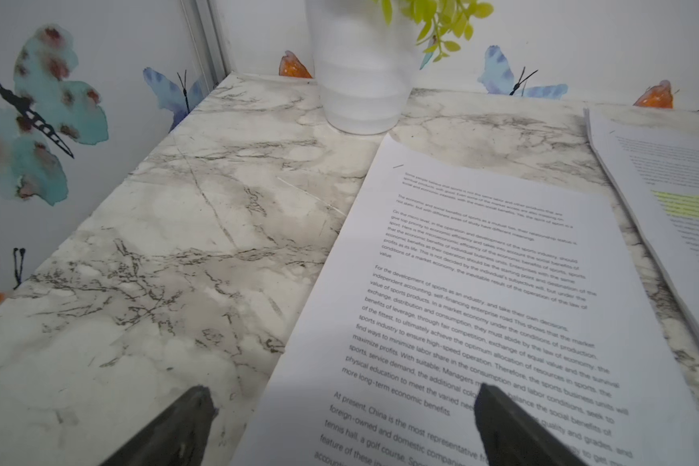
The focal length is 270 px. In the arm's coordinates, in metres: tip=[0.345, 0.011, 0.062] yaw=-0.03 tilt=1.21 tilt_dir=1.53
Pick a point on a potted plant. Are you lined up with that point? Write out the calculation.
Potted plant: pixel (367, 37)
Going straight down, the gripper lands at: (335, 429)
Gap right in the picture ≈ 0.023 m
Gap up in the picture ≈ 0.235 m
Picture right, in the arm's axes = (cos(yaw), sin(yaw)) = (cos(-0.03), sin(-0.03)) = (1.000, -0.030)
Picture up, in the arm's axes = (-sin(yaw), cos(yaw)) = (0.030, 1.000)
Move = gap right × picture right + gap up × picture up = 0.023 × (1.000, -0.030) + 0.235 × (0.030, 1.000) = (0.030, 0.234) m
Goal = tip + move = (0.345, 0.011) + (0.030, 0.234) = (0.375, 0.245) m
Distance to move = √(0.030² + 0.234²) = 0.236 m
Lined up (within 0.02 m)? 0.236 ≥ 0.02, so no
